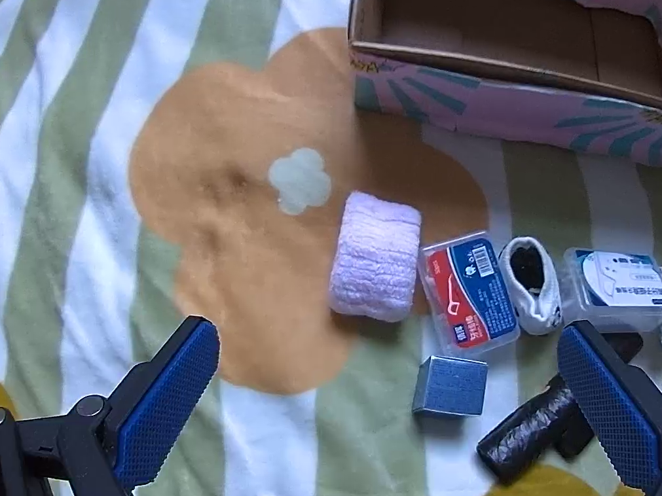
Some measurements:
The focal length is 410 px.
If the goal is to get the blue box near (449, 387) farther from the photo's vertical midline, should I tap its left or right side?
Answer:
left
If this photo were flipped left to right, which half would the cardboard box near (496, 21) appear in, left or right?
Answer:
left
